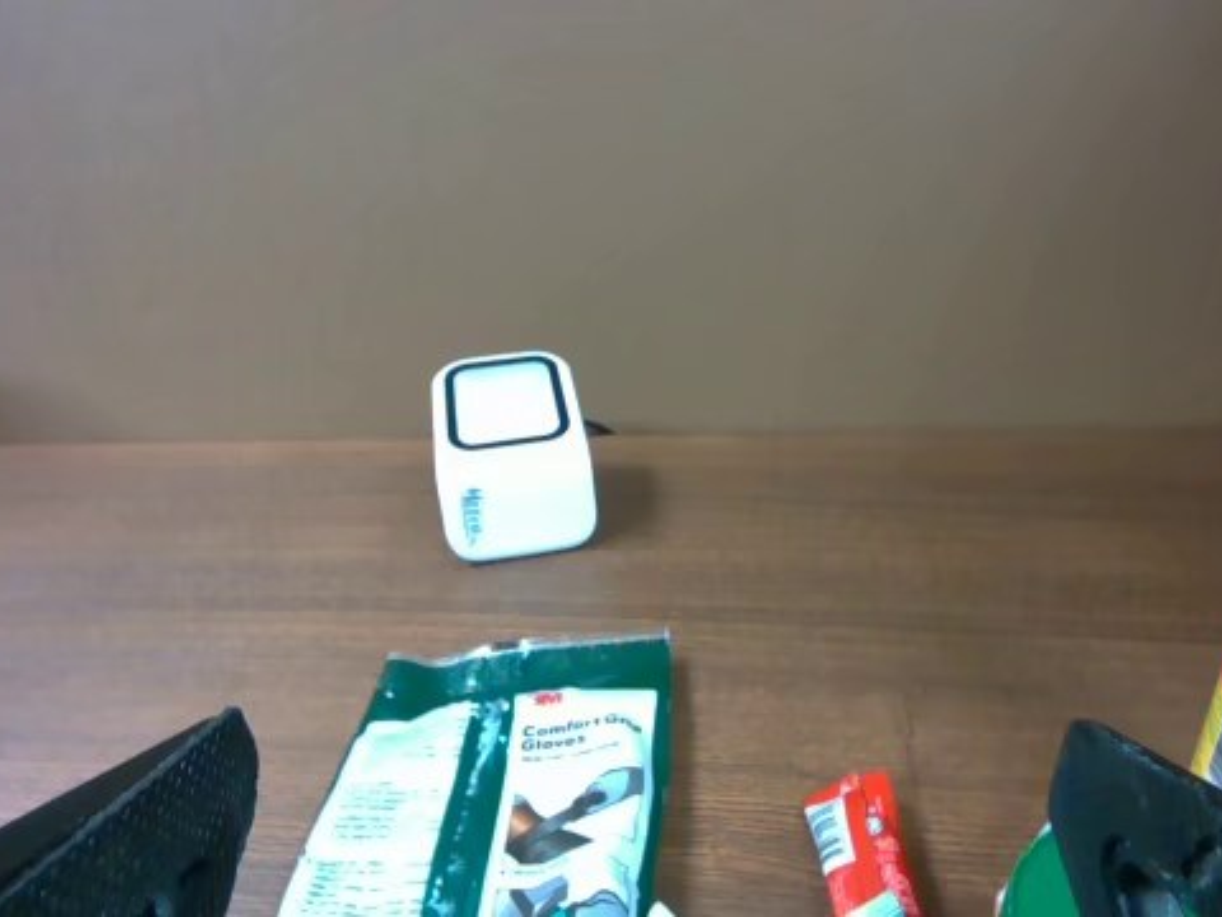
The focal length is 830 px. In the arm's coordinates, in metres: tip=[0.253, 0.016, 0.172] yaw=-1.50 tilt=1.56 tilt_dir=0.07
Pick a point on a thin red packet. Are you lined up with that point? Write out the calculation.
Thin red packet: at (851, 813)
Going straight down, the gripper lands: below the picture
Offset right in the picture ≈ 0.060 m
Offset up in the picture ≈ 0.136 m
Picture right, in the arm's axes = (cos(yaw), sin(yaw)) = (cos(-1.50), sin(-1.50)) = (0.071, -0.997)
Picture up, in the arm's axes = (-sin(yaw), cos(yaw)) = (0.997, 0.071)
Move = offset right × picture right + offset up × picture up = 0.060 × (0.071, -0.997) + 0.136 × (0.997, 0.071) = (0.140, -0.050) m
Goal = tip + move = (0.253, 0.016) + (0.140, -0.050) = (0.393, -0.034) m
Length of the move = √(0.140² + (-0.050)²) = 0.149 m
Lined up (within 0.02 m)? 0.149 ≥ 0.02, so no
